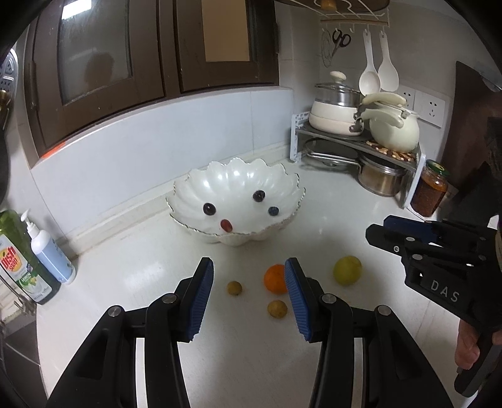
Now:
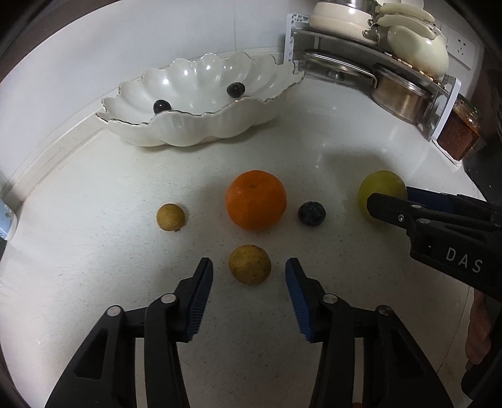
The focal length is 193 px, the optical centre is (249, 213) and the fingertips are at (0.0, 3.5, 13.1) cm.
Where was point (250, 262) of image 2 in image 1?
[278, 307]
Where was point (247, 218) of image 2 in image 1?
[276, 288]
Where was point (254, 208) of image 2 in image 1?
[279, 283]
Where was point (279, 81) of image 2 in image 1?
[287, 190]
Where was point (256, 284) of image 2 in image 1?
[280, 317]
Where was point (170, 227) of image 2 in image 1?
[234, 293]
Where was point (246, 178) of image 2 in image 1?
[274, 268]
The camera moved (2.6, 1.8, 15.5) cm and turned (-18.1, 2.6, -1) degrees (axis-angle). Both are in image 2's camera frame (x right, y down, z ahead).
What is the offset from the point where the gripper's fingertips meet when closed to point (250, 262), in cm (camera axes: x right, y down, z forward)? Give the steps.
In image 1: (278, 307)
Lens distortion: too large to triangulate
Depth by eye ≈ 11.5 cm
Right of the camera = (x - centre x) · depth / focal length = (250 - 249) · 11.5 / 193 = 0.1 cm
Down from the camera = (y - centre y) · depth / focal length = (262 - 213) · 11.5 / 193 = 2.9 cm
From the fingertips = (right, down, depth) - fingertips = (0.1, 2.9, 11.5) - (0.0, 3.5, 13.1) = (0.1, -0.6, -1.6) cm
Is that point where the fingertips would close? yes
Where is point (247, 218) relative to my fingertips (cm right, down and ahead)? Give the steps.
In image 1: (276, 288)
Lens distortion: too large to triangulate
Depth by eye ≈ 13.1 cm
Right of the camera = (x - centre x) · depth / focal length = (247 - 249) · 13.1 / 193 = -0.1 cm
Down from the camera = (y - centre y) · depth / focal length = (218 - 213) · 13.1 / 193 = 0.3 cm
From the fingertips = (right, down, depth) - fingertips = (-0.1, 0.3, 13.1) - (0.0, 3.5, 13.1) = (-0.1, -3.2, 0.0) cm
Is that point where the fingertips would close? no
